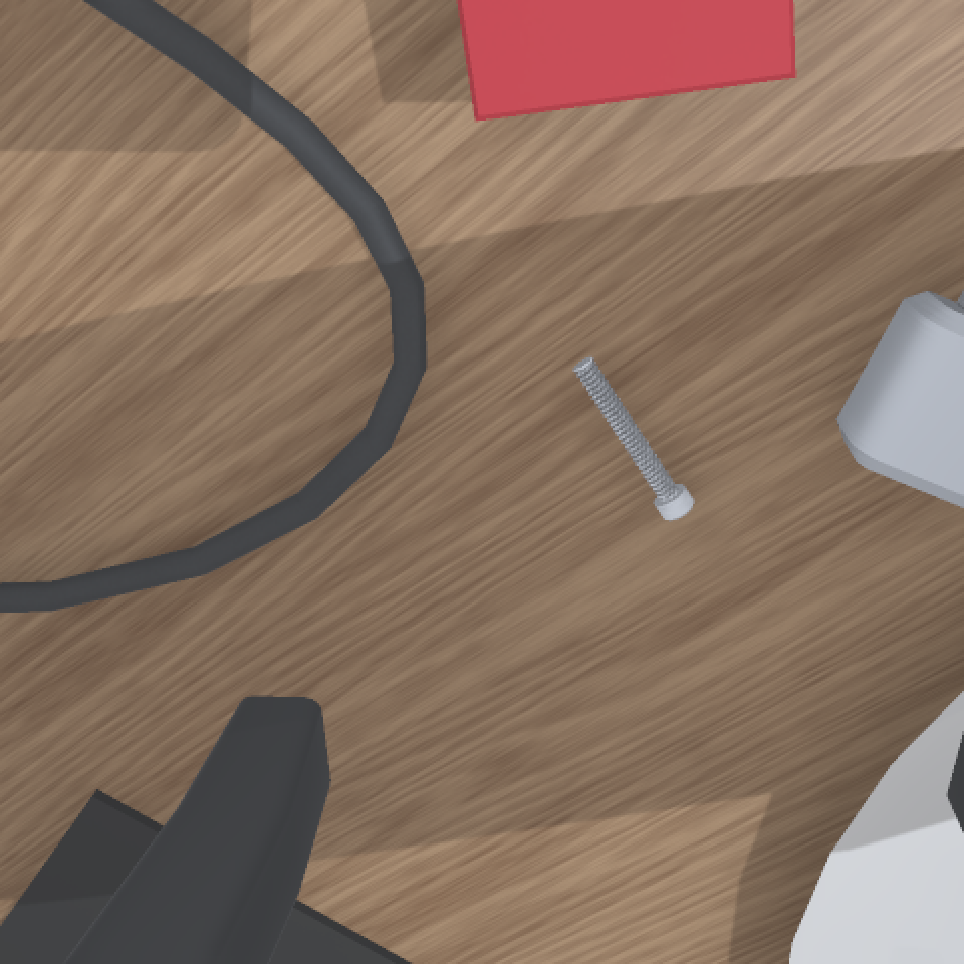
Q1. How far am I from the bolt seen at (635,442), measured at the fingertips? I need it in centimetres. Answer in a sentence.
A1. The distance separating the bolt seen at (635,442) from the fingertips is 6.4cm.

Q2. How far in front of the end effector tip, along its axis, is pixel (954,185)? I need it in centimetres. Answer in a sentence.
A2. Depth-wise, along the approach, pixel (954,185) lies in front of the fingers by 7.0cm.

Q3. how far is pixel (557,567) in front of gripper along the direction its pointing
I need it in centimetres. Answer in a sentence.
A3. Looking down the gripper's axis, the fingertips are behind pixel (557,567) by 6.6cm.

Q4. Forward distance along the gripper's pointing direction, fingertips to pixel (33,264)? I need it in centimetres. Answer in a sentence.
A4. The approach depth from the fingertips to pixel (33,264) is about 7.3cm.

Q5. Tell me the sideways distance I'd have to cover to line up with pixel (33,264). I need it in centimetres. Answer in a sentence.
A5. The TCP must translate sideways to align with pixel (33,264), by 9.8cm left.

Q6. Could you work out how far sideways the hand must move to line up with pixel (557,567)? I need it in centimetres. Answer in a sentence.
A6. Lining my fingers up with pixel (557,567) takes a sideways move of 1.0cm left.

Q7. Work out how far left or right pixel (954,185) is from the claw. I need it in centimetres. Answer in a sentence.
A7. The off-center distance of pixel (954,185) from the gripper centerline is 5.1cm right.

